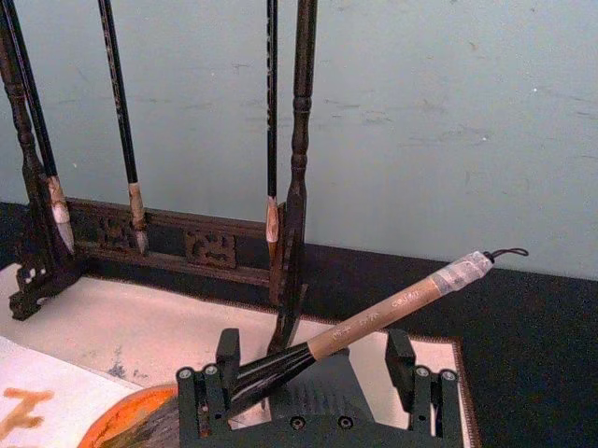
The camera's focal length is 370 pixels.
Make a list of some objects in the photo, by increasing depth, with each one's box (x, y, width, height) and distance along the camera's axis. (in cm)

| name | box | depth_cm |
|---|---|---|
| large wooden calligraphy brush | [79, 248, 449, 200] | 23.4 |
| orange plate | [78, 384, 100, 64] | 24.6 |
| large wooden calligraphy brush | [265, 0, 14, 262] | 28.1 |
| large wooden calligraphy brush | [98, 0, 51, 254] | 31.1 |
| dark wooden brush rack | [0, 0, 317, 351] | 32.5 |
| large wooden calligraphy brush | [2, 0, 72, 254] | 32.7 |
| white felt mat | [0, 265, 458, 162] | 32.7 |

